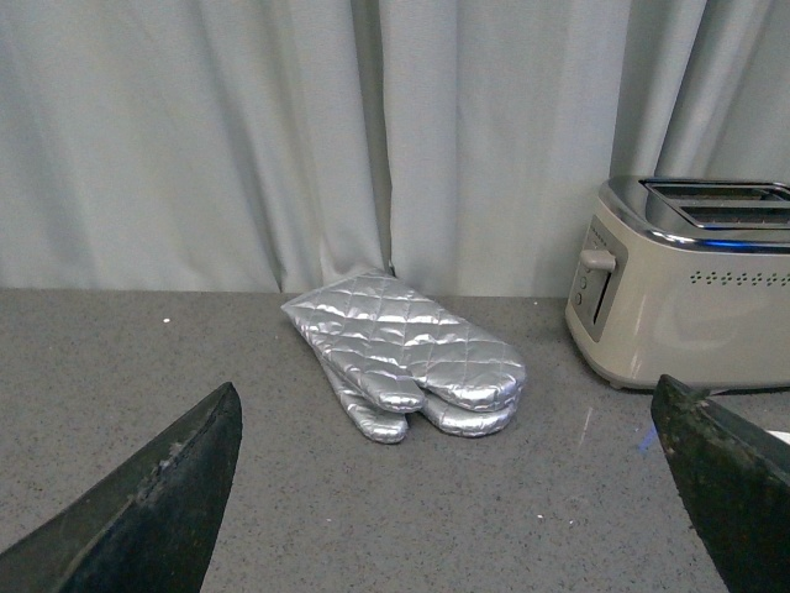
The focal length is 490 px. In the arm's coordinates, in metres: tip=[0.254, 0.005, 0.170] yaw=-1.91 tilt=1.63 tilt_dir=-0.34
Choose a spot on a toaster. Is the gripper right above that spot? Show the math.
Toaster: at (681, 287)
Spot straight below the gripper: below the picture
Offset right in the picture ~ 0.253 m
Offset up in the picture ~ 0.320 m
Picture right, in the arm's axes = (cos(yaw), sin(yaw)) = (cos(-1.91), sin(-1.91)) = (-0.333, -0.943)
Picture up, in the arm's axes = (-sin(yaw), cos(yaw)) = (0.943, -0.333)
Move = offset right * picture right + offset up * picture up = 0.253 * (-0.333, -0.943) + 0.320 * (0.943, -0.333) = (0.218, -0.345) m
Target = tip + move = (0.254, 0.005) + (0.218, -0.345) = (0.472, -0.340) m
Distance to move = sqrt(0.218**2 + (-0.345)**2) = 0.408 m
Lined up (within 0.02 m)? 0.408 >= 0.02, so no
